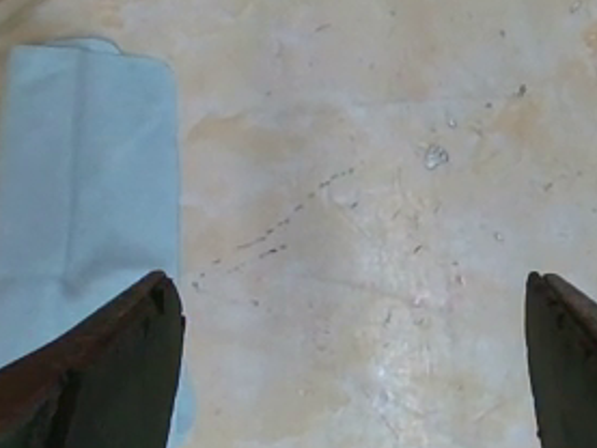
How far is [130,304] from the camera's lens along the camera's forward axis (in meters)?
0.132

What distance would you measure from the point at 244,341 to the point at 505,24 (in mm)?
151

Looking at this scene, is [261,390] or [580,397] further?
[261,390]

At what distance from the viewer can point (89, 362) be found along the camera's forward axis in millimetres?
105

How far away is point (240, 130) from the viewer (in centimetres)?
28.6

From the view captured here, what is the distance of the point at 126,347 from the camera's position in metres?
0.117

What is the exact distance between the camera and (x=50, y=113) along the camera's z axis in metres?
0.261

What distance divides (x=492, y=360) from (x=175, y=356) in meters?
0.189

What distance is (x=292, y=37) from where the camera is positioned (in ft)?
0.953

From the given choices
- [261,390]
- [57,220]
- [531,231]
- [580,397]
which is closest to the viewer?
[580,397]

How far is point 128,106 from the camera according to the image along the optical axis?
0.275m

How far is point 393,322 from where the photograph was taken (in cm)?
30.1

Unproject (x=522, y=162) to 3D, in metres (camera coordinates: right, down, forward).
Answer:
(0.085, -0.023, 0.313)

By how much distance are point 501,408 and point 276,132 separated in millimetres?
132

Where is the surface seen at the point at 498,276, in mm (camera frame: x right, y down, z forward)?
(75, 20, 311)

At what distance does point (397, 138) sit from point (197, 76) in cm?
7.4

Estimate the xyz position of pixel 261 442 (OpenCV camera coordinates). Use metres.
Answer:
(-0.012, 0.074, 0.289)

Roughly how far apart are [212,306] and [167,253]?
2.4cm

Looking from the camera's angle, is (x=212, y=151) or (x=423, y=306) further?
(x=423, y=306)

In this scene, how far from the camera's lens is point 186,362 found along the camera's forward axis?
282mm

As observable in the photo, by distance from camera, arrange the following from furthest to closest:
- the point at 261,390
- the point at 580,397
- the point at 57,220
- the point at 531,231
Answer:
the point at 531,231, the point at 261,390, the point at 57,220, the point at 580,397

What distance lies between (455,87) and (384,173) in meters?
0.043

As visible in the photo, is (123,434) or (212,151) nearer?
(123,434)
